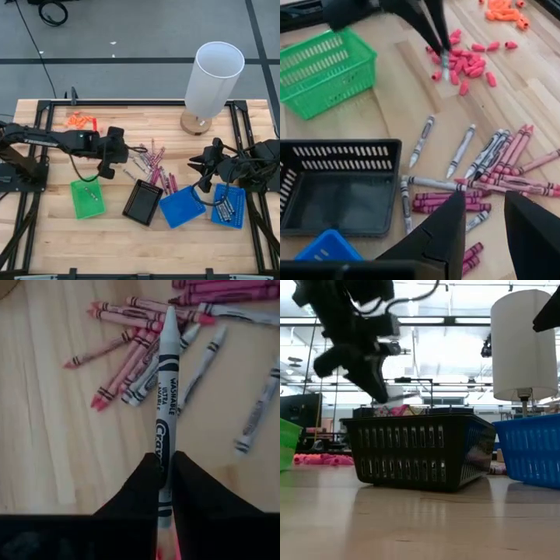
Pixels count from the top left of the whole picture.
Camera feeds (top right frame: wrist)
the black basket at (322, 187) lateral offset from jaws: 187 mm to the left
fingertip plane to the black basket at (322, 187): 221 mm
the loose crayons at (480, 172) distance to camera: 361 mm
